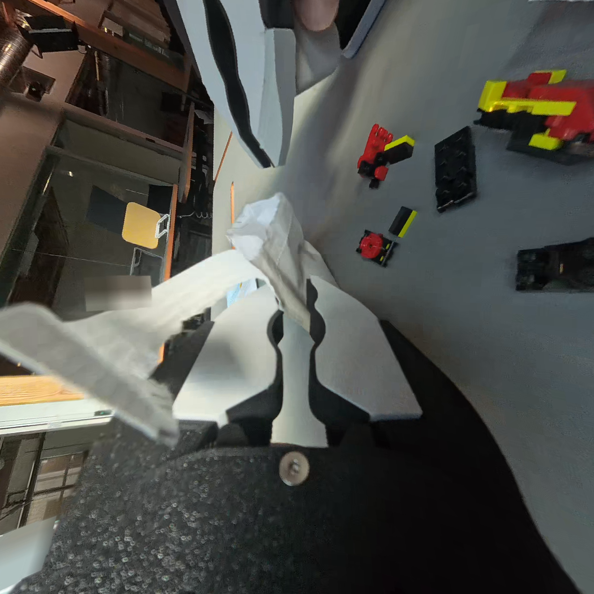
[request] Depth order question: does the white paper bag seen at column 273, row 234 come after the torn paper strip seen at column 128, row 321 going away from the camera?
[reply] Yes.
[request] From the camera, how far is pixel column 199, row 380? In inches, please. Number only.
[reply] 2.9
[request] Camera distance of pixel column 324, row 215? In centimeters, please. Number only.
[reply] 22.4
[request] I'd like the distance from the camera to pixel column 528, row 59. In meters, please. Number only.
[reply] 0.107
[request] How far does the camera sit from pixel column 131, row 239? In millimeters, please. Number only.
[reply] 1839
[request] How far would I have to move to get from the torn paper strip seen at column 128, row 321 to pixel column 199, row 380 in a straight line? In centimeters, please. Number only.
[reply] 3.1
